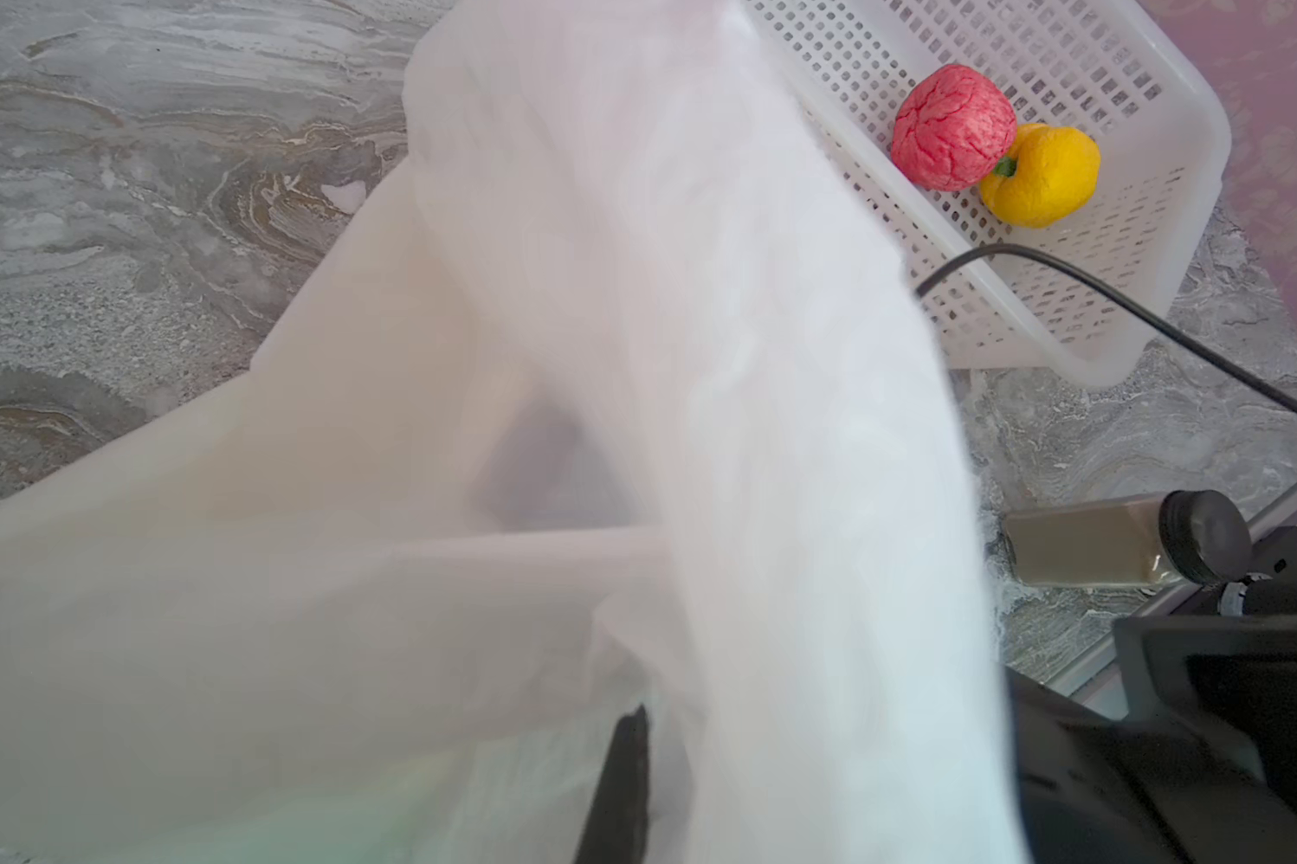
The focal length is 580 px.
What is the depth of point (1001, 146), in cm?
36.7
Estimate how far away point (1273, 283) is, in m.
0.535
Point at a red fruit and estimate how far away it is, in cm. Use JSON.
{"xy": [954, 125], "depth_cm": 36.5}
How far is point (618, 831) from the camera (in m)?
0.065
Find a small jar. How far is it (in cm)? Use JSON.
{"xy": [1151, 540], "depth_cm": 29.5}
